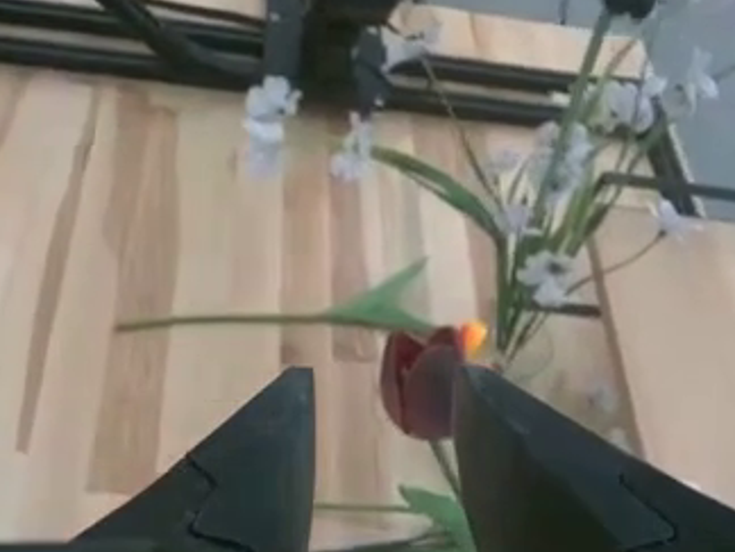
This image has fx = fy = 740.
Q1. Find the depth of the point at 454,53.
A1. 824 mm

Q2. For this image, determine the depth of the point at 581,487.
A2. 70 mm

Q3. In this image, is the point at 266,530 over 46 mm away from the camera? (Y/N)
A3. Y

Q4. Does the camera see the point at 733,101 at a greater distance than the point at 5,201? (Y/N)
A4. Y

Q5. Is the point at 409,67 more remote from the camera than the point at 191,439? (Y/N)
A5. Y

